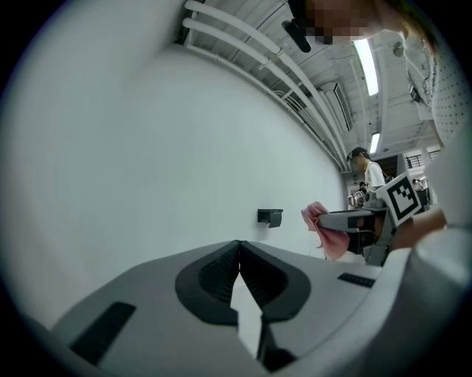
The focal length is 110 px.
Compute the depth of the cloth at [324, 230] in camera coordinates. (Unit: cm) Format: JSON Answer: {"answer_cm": 16.6}
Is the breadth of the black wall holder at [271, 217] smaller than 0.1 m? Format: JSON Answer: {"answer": false}
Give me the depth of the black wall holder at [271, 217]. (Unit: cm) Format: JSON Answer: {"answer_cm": 73.4}
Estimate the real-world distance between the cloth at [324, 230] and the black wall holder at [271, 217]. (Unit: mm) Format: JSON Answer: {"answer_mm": 587}
